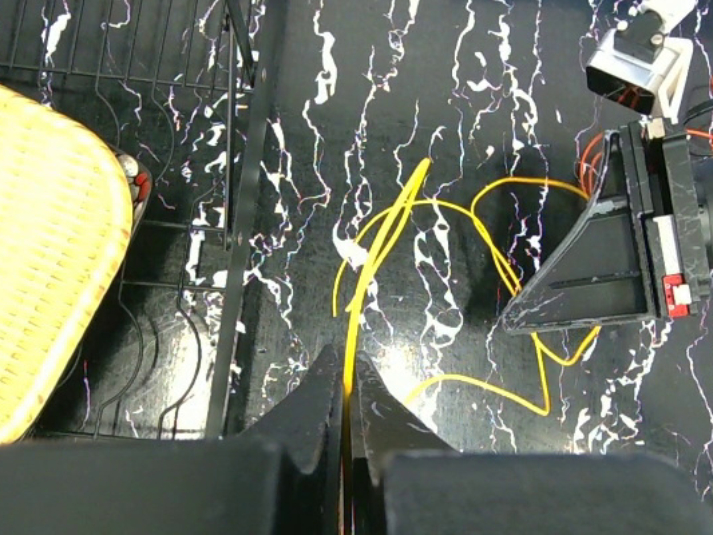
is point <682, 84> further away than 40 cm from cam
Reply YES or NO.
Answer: NO
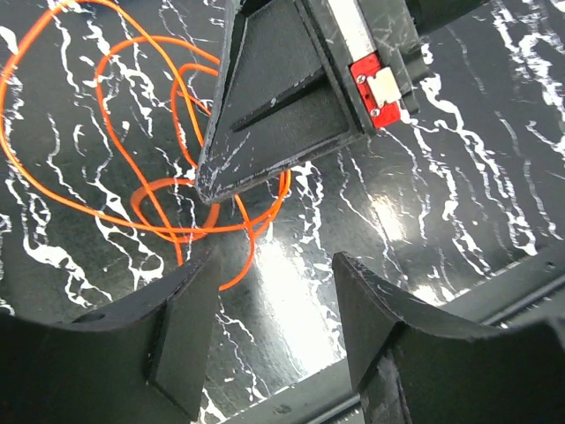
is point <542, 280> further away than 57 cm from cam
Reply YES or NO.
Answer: NO
